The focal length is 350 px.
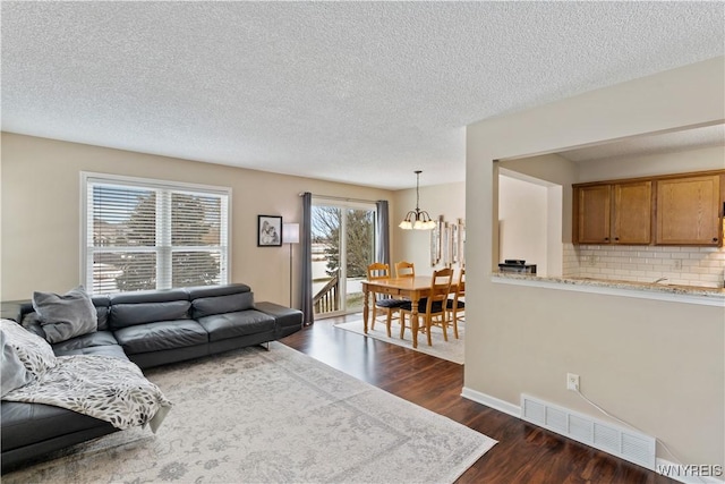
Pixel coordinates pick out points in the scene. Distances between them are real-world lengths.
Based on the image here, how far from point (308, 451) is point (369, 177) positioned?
4.30 meters

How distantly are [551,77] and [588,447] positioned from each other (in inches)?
96.5

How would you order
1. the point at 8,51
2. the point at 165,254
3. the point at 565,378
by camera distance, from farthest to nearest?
the point at 165,254 > the point at 565,378 > the point at 8,51

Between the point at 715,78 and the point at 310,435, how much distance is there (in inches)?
129

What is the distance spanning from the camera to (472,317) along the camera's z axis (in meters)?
3.08

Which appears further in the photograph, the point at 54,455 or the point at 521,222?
the point at 521,222

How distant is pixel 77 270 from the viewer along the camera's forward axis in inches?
151

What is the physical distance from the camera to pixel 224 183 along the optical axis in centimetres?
491

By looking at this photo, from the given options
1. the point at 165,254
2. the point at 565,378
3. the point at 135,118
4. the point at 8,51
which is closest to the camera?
the point at 8,51

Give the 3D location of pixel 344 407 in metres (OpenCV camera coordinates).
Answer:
(-0.14, 1.33, 2.79)

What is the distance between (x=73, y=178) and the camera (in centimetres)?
378

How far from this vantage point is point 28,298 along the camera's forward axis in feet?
11.8

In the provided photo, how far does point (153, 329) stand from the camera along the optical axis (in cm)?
347

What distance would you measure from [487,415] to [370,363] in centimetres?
142

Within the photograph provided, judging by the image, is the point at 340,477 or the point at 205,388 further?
the point at 205,388

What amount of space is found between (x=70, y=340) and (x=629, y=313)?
14.4 feet

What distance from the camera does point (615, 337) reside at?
2.32m

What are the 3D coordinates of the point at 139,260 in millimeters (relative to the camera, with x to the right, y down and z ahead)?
(-2753, 224, 4285)

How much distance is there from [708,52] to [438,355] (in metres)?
3.40

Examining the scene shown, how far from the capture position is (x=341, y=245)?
21.1ft

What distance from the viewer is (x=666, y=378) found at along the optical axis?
83.7 inches

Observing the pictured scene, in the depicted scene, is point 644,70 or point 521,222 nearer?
point 644,70

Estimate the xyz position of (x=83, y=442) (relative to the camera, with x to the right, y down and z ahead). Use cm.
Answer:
(-172, 123, 213)
